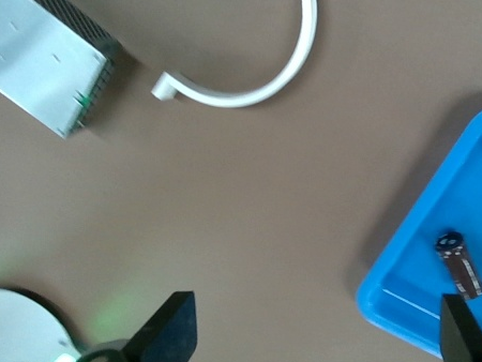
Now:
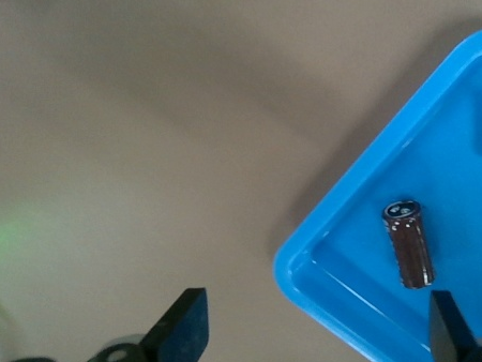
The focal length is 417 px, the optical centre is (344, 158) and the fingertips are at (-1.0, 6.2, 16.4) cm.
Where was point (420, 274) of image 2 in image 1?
[472, 287]
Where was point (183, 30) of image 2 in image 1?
[258, 136]
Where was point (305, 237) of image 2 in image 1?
[378, 273]
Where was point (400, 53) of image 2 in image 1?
[426, 126]
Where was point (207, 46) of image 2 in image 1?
[277, 145]
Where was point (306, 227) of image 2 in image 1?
[378, 266]
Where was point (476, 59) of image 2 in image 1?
out of view
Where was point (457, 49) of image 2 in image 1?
[470, 125]
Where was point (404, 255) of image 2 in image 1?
[458, 275]
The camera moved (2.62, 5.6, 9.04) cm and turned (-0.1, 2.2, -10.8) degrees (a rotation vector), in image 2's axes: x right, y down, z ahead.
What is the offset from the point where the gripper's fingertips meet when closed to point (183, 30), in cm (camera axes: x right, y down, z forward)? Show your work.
Same point in image 1: (258, 136)
Lens distortion: small
Without the rotation = (258, 136) rotated by (0.1, -2.2, 10.8) degrees = (247, 118)
Shift in y = 118 - 30 = 88 px
Pixels from centre = 118 - 158 = -40 px
Depth = (focal length * move down - pixels from centre * move ahead) / shift = (417 * 5.6 - (-40) * 9.04) / 88 = (2335.2 - (-361.6)) / 88 = 2696.8 / 88 = 30.6 cm
Right of the camera = (x - centre x) * depth / focal length = (183 - 344) * 30.6 / 417 = -11.8 cm
Down from the camera = (y - centre y) * depth / focal length = (30 - 158) * 30.6 / 417 = -9.4 cm
From the fingertips = (right, down, depth) - fingertips = (-11.8, -9.4, 30.6) - (-1.0, 6.2, 16.4) = (-10.8, -15.6, 14.2) cm
Would closing now pinch that exact spot? no
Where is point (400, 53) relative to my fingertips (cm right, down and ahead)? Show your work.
Same point in image 1: (426, 126)
Lens distortion: small
Without the rotation = (426, 126) rotated by (0.1, -2.2, 10.8) degrees = (414, 140)
Shift in y = 140 - 53 = 87 px
Pixels from centre = 140 - 158 = -18 px
Depth = (focal length * move down - pixels from centre * move ahead) / shift = (417 * 5.6 - (-18) * 9.04) / 87 = (2335.2 - (-162.72)) / 87 = 2497.92 / 87 = 28.7 cm
Right of the camera = (x - centre x) * depth / focal length = (400 - 344) * 28.7 / 417 = 3.9 cm
Down from the camera = (y - centre y) * depth / focal length = (53 - 158) * 28.7 / 417 = -7.2 cm
From the fingertips = (right, down, depth) - fingertips = (3.9, -7.2, 28.7) - (-1.0, 6.2, 16.4) = (4.9, -13.4, 12.3) cm
Would closing now pinch that exact spot? no
